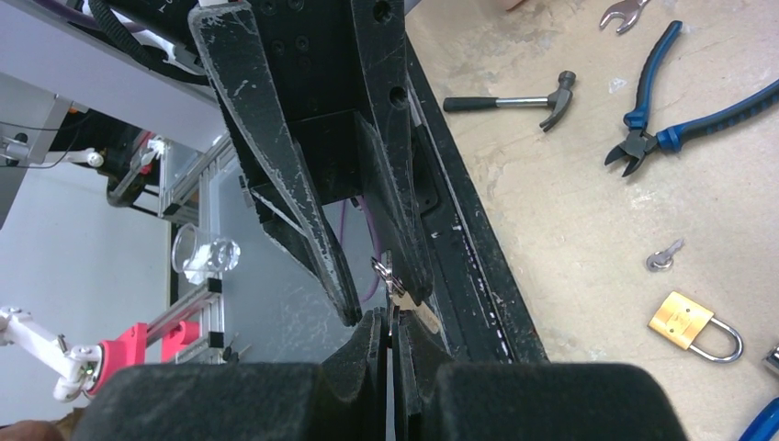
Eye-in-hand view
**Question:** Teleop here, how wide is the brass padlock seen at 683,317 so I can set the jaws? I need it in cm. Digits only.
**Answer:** 3.3

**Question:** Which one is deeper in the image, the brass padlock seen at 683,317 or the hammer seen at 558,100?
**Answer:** hammer

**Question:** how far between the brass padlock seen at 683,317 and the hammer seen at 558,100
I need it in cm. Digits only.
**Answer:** 23.8

